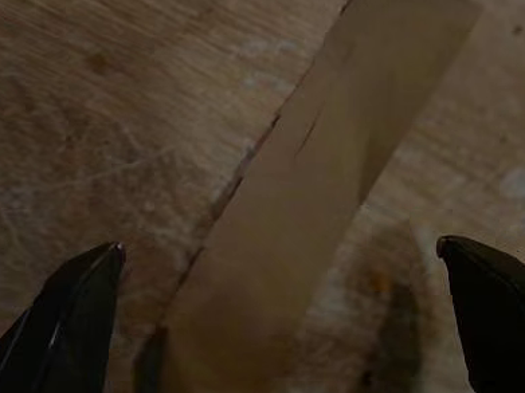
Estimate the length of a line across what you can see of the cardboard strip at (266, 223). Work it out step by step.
Real size: about 2.5 cm
Edges: (227, 203), (331, 258)
Size in pixels = sqrt((331 - 227)^2 + (258 - 203)^2) = 118 px
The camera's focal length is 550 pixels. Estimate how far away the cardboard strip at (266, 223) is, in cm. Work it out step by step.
Distance = focal length * real size / size in pixels = 550 * 2.5 / 118 = 11.7 cm
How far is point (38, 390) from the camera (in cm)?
6.9
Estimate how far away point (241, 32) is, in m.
0.12
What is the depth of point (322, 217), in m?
0.12
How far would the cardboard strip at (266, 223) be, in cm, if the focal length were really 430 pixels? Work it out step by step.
Distance = focal length * real size / size in pixels = 430 * 2.5 / 118 = 9.1 cm
